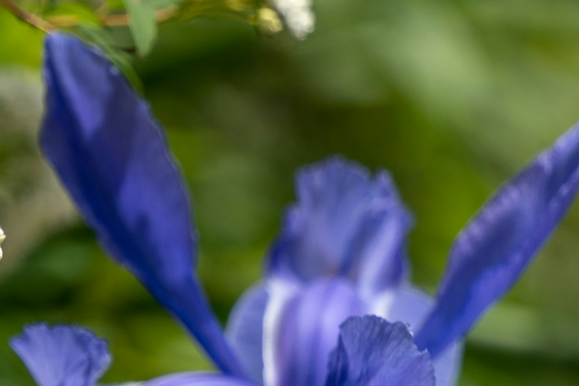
Question: From the camera, how far is the blue iris flower at <319, 359>? Answer in inches. Leave out the unit.
Answer: 11.8

Question: Can u tell how long the upright iris petal at <126, 183> is
Answer in inches. Leave out the unit.
Answer: 2.3

Question: distance camera the upright iris petal at <126, 183>
Answer in inches. Leave out the unit.
Answer: 11.4

